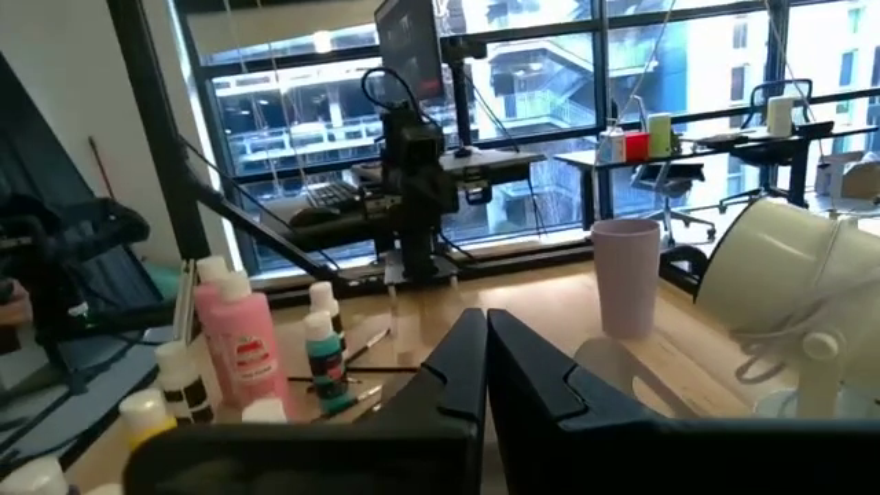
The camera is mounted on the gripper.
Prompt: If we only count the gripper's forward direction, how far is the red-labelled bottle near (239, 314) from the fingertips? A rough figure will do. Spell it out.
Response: Twenty-five centimetres.

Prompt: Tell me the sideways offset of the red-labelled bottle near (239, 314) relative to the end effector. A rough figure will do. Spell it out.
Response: Twenty centimetres left.

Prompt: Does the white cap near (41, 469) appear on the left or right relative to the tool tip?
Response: Left.

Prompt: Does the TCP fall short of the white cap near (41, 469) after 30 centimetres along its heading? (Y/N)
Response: N.

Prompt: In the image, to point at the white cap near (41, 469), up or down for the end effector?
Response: Down.

